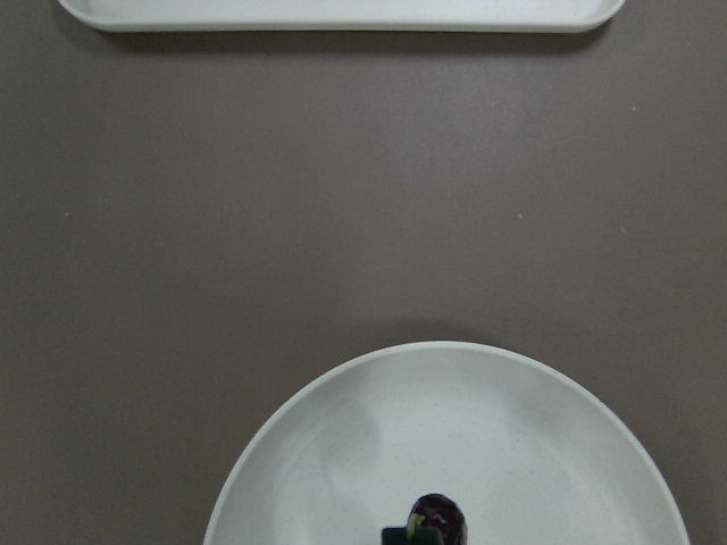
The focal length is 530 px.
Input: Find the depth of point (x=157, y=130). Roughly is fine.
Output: ~11 in
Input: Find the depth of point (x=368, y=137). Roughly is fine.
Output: ~11 in
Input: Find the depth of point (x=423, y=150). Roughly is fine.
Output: ~11 in
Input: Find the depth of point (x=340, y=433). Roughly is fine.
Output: ~9 in
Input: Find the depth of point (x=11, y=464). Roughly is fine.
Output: ~9 in
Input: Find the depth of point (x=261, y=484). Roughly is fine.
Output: ~9 in
